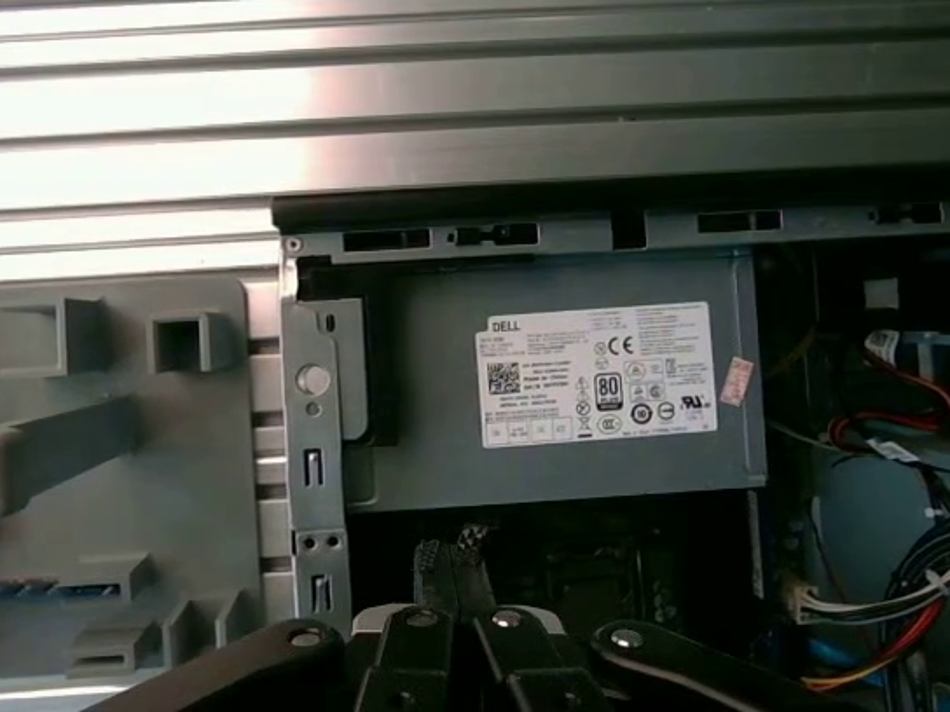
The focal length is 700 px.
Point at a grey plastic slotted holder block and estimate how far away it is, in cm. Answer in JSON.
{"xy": [77, 320], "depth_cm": 34.9}
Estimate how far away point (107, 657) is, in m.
0.352
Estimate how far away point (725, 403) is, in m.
0.225
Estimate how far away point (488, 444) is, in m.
0.223
